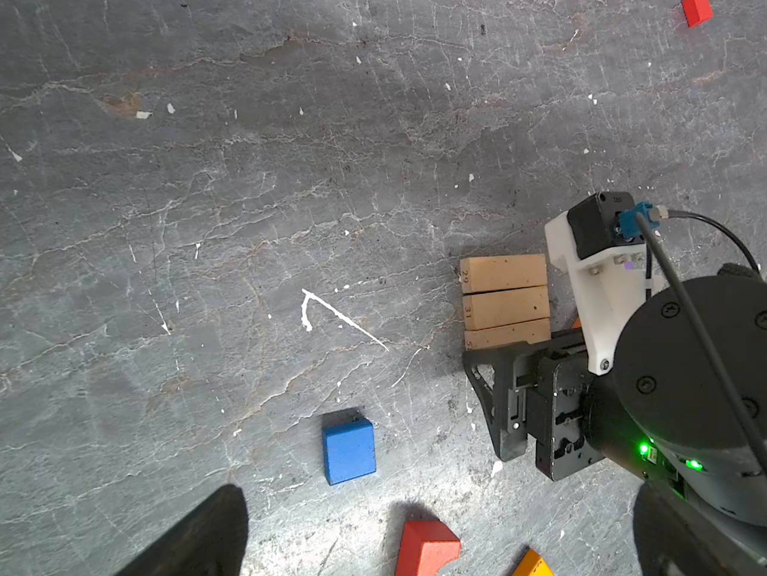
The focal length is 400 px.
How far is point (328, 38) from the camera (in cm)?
27.7
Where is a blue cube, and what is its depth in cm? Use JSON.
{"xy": [349, 441], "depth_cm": 25.1}
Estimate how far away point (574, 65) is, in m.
0.39
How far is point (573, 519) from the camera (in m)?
0.35
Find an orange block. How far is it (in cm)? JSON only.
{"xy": [428, 548], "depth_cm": 25.5}
